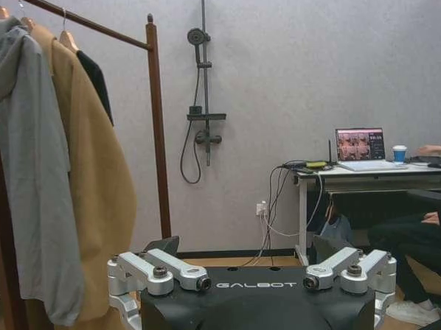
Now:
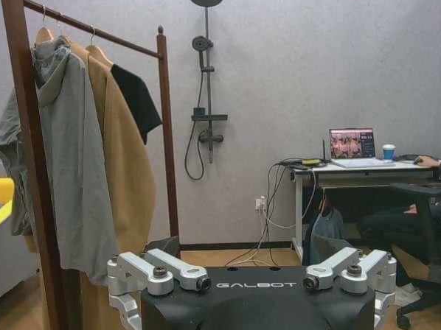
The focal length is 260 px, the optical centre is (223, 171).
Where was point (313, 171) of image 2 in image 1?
[318, 174]
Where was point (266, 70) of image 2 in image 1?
[267, 66]
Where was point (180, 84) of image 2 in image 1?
[175, 81]
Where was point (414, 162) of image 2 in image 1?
[428, 164]
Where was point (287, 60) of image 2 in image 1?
[290, 54]
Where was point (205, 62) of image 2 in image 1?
[201, 57]
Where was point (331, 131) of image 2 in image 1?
[337, 131]
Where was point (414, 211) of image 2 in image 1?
[435, 221]
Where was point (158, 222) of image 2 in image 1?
[152, 229]
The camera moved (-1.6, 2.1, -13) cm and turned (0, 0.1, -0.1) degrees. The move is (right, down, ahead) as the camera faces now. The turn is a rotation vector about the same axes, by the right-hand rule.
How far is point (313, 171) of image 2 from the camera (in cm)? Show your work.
Same point in image 1: (318, 174)
Lens distortion: small
Corrected for the turn = (318, 174) rotated by (0, -0.1, 0.1) degrees = (317, 174)
Parallax in x = 317 - 313 = 4 px, too small to triangulate
Depth by eye ≈ 155.5 cm
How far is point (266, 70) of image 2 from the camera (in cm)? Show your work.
Same point in image 1: (267, 66)
Lens distortion: small
Corrected for the turn = (267, 66) rotated by (0, -0.1, 0.1) degrees = (267, 66)
Parallax in y = 66 - 70 = -4 px, too small to triangulate
Depth by eye ≈ 186.4 cm
